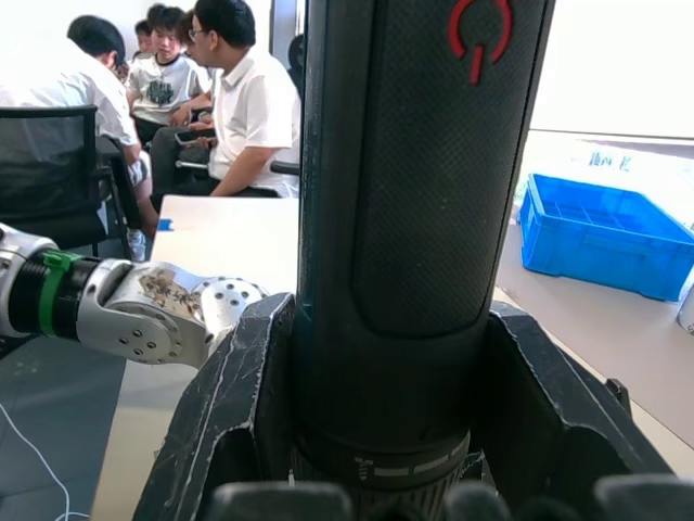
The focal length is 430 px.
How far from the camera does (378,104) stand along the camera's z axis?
55mm

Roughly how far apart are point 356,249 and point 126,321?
0.243 meters

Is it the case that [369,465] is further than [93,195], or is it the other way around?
[93,195]

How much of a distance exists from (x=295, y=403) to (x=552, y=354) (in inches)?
1.74

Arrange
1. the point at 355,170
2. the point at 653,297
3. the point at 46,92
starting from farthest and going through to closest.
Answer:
the point at 46,92
the point at 653,297
the point at 355,170

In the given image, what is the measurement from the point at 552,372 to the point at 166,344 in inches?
9.89

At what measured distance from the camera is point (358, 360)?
2.65 inches

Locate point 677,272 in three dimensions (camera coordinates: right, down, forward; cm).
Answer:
(39.4, 1.7, 51.1)

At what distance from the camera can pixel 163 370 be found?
1.063ft

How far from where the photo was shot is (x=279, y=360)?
7.2 centimetres

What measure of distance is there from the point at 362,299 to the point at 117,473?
0.253m

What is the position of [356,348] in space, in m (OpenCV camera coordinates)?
(0.001, 0.014, 0.067)

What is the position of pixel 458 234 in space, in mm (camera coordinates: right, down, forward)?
(16, -3, 61)

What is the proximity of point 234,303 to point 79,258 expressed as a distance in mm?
105

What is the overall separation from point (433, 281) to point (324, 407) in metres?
0.029

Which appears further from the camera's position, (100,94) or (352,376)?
(100,94)

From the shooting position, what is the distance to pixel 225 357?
0.215 ft

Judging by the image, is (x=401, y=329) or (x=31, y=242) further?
(x=31, y=242)

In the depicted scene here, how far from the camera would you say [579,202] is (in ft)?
2.465

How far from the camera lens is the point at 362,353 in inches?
2.63

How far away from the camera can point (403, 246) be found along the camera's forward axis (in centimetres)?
6.0

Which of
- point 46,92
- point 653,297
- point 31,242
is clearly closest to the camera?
point 31,242

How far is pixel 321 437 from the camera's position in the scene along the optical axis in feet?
0.250
